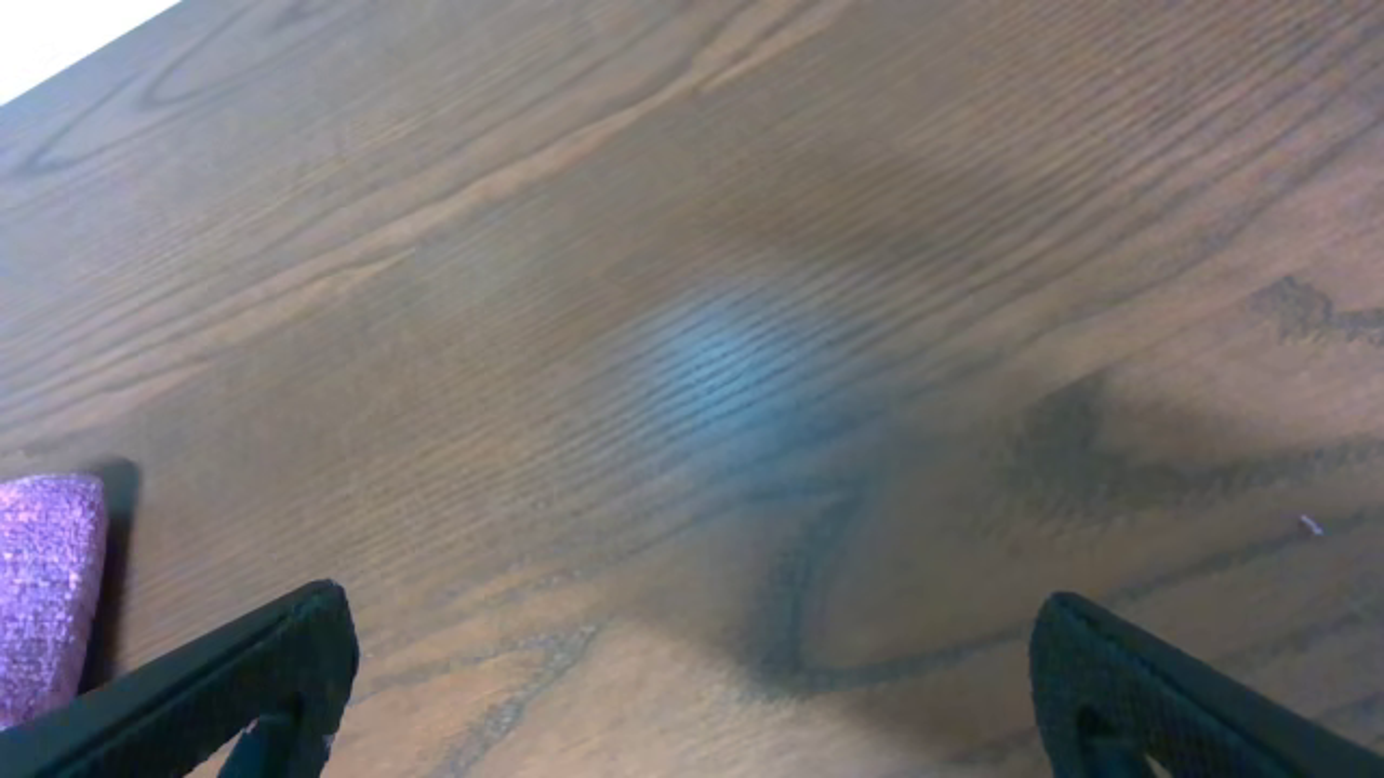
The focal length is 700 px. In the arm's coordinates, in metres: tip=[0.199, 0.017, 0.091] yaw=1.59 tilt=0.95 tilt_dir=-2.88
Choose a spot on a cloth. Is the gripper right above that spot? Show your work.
Cloth: at (50, 504)
Going straight down, the gripper lands at: (808, 694)
Offset right in the picture ≈ -0.276 m
Offset up in the picture ≈ 0.065 m
Picture right, in the arm's axes = (cos(yaw), sin(yaw)) = (cos(1.59), sin(1.59)) = (-0.019, 1.000)
Picture up, in the arm's axes = (-sin(yaw), cos(yaw)) = (-1.000, -0.019)
Move = offset right × picture right + offset up × picture up = -0.276 × (-0.019, 1.000) + 0.065 × (-1.000, -0.019) = (-0.060, -0.277) m
Target = tip + move = (0.199, 0.017) + (-0.060, -0.277) = (0.139, -0.260) m
Length of the move = √((-0.060)² + (-0.277)²) = 0.283 m
Lined up (within 0.02 m)? 0.283 ≥ 0.02, so no
